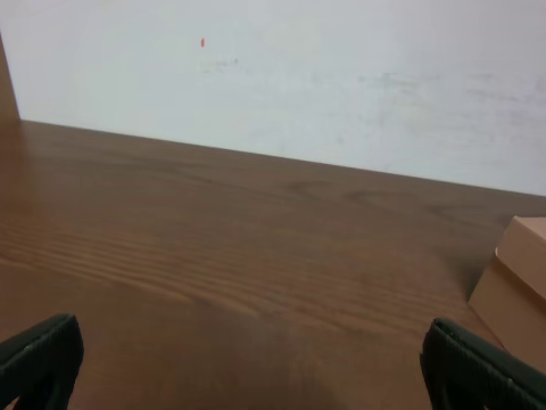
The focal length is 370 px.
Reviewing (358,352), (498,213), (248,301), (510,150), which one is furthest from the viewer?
(510,150)

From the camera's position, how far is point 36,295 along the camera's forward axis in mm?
317

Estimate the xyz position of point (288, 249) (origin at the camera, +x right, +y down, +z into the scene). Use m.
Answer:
(0.016, 0.050, 0.414)

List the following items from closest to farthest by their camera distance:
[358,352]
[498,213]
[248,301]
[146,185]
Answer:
[358,352] < [248,301] < [146,185] < [498,213]

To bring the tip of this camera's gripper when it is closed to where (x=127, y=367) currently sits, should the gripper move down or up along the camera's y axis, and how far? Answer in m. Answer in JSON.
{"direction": "down", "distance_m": 0.088}

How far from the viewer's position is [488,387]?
73 millimetres

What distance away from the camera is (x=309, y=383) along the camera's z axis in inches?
10.90

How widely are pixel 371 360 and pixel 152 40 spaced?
539mm

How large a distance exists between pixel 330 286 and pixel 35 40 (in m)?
0.619

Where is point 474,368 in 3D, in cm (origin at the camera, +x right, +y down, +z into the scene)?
(4.1, 3.3, 7.7)

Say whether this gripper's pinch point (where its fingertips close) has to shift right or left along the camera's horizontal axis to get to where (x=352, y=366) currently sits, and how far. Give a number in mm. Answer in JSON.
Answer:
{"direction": "right", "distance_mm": 69}

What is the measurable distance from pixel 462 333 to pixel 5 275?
387 mm

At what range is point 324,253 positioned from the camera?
0.414 m

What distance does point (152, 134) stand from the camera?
65.2 centimetres

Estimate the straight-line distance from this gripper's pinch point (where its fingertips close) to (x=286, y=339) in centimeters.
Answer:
22.9

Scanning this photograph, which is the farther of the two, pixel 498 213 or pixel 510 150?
pixel 510 150

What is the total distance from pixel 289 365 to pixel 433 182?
432mm

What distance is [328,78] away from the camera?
0.564m

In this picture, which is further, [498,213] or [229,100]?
[229,100]

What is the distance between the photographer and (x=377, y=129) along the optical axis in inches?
23.32

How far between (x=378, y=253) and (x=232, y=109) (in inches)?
13.24

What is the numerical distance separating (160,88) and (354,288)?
45.1 cm

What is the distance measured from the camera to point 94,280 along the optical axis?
1.114 ft

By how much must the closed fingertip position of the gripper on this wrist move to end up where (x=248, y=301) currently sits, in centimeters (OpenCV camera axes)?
(-1.6, 5.5, 24.6)

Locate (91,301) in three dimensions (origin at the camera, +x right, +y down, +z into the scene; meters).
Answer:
(-0.162, 0.086, 0.319)

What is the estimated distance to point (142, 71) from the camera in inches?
23.44

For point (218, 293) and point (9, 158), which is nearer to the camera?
point (218, 293)
